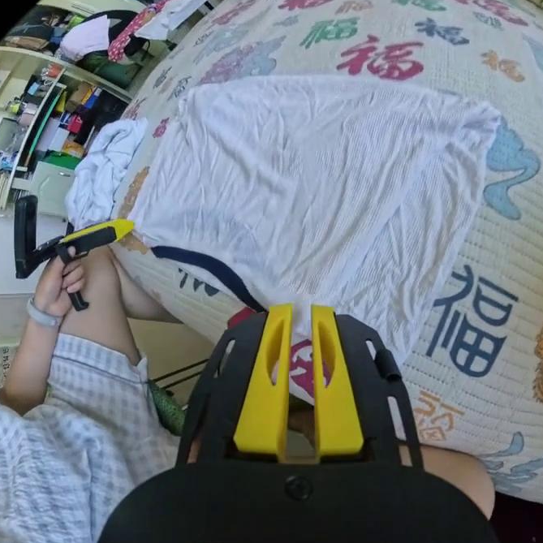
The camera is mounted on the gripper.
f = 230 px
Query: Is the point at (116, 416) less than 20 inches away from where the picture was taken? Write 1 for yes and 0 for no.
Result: 1
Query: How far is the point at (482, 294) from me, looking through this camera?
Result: 5.7 inches.
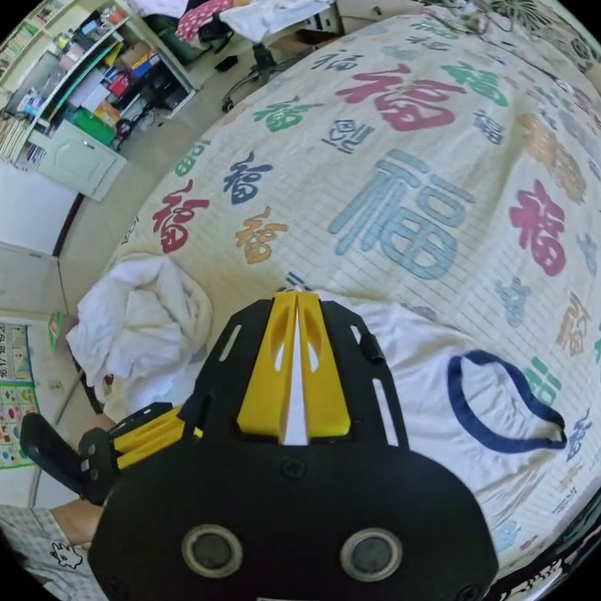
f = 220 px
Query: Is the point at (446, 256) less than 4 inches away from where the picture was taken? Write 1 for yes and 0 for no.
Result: 0
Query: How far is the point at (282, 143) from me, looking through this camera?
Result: 11.4 inches.
